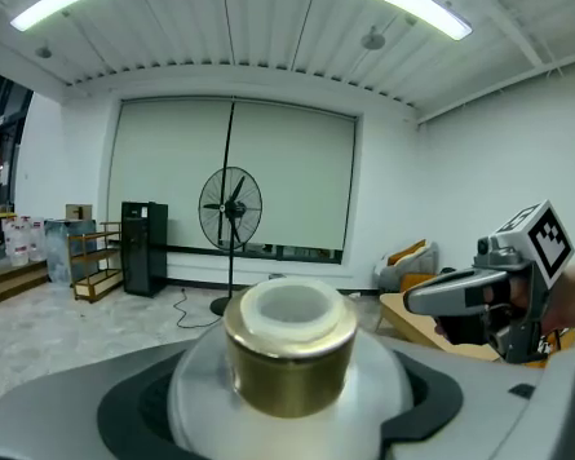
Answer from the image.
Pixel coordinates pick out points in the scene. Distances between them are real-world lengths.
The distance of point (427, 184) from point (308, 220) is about 1.91 meters.
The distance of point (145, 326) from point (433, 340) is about 2.22 meters.
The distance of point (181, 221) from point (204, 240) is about 0.43 meters.
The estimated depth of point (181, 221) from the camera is 2.53 meters.
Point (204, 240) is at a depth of 2.60 meters.
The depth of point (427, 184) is 2.58 meters.
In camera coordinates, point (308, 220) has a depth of 2.74 meters.
